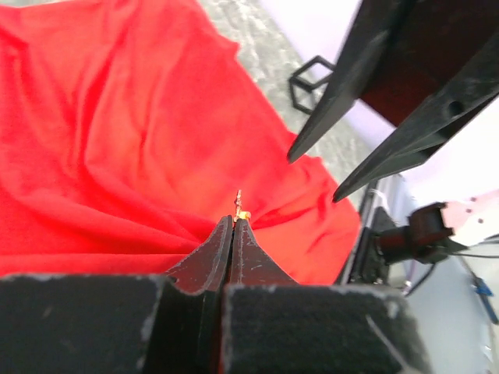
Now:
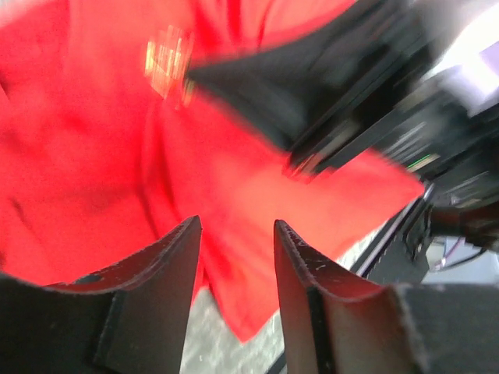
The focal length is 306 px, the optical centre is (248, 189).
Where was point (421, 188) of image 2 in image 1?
[361, 221]
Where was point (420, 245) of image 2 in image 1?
[380, 278]
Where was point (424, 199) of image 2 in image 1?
[368, 228]
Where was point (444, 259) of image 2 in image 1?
[408, 282]
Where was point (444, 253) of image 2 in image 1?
[406, 276]
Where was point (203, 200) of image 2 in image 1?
hidden
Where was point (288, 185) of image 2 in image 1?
hidden
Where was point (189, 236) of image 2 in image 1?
on the gripper
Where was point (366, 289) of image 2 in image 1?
on the gripper
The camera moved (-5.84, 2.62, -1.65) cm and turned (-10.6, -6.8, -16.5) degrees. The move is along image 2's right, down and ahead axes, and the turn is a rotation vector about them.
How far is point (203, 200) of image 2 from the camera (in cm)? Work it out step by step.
Match in image 1: hidden, so can't triangulate
Estimated depth ≈ 27.6 cm
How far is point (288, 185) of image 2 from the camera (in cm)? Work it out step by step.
Match in image 1: hidden, so can't triangulate
Estimated depth ≈ 37.1 cm
